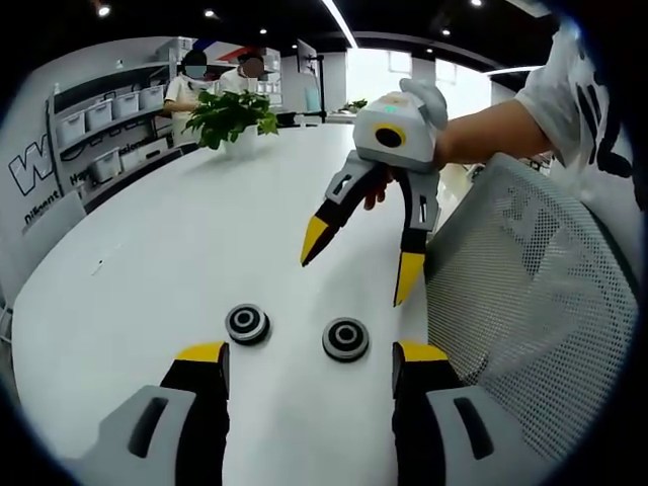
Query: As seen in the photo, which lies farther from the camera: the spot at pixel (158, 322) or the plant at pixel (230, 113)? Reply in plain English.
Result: Comparing how far the spot at pixel (158, 322) and the plant at pixel (230, 113) are from the camera, the farther is the plant at pixel (230, 113).
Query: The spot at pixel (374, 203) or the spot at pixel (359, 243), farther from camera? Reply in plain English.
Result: Between the spot at pixel (359, 243) and the spot at pixel (374, 203), the one that lies farther from the camera is the spot at pixel (359, 243).
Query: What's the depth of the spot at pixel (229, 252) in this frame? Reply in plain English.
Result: From the viewpoint of this photo, the spot at pixel (229, 252) is 303 millimetres away.
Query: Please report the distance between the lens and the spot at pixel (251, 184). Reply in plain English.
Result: The estimated depth of the spot at pixel (251, 184) from the camera is 515 millimetres.
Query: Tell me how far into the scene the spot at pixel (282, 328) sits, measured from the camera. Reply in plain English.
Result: The spot at pixel (282, 328) has a depth from the camera of 205 millimetres.
